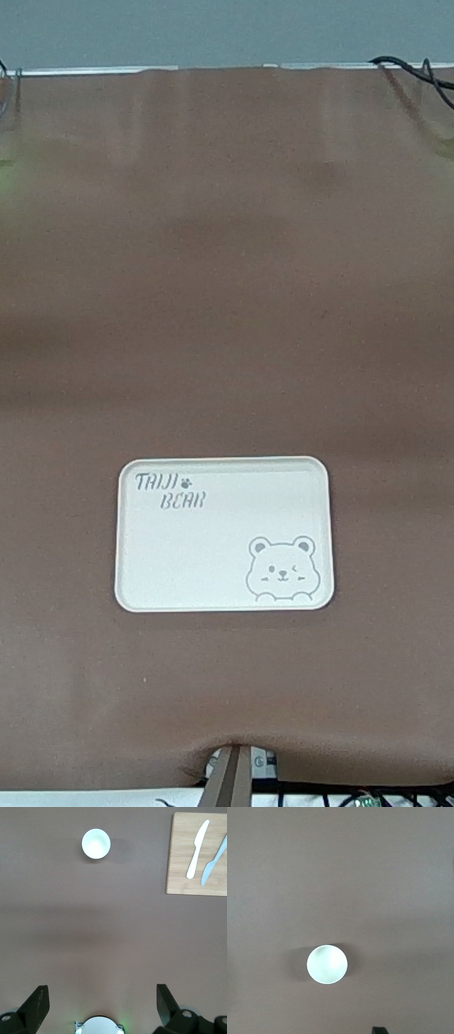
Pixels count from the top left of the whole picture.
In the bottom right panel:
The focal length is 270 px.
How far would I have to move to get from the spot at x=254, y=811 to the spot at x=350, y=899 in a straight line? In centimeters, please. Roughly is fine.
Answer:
Roughly 28 centimeters.
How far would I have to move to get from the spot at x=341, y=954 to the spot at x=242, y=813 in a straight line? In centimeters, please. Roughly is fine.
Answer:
Roughly 37 centimeters.
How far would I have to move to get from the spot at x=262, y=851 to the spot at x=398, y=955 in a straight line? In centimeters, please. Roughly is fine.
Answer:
Roughly 38 centimeters.
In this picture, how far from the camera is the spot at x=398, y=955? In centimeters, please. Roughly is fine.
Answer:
Roughly 62 centimeters.
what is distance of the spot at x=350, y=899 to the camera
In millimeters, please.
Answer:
Roughly 611 millimeters.
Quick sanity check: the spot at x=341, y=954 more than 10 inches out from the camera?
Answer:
Yes.
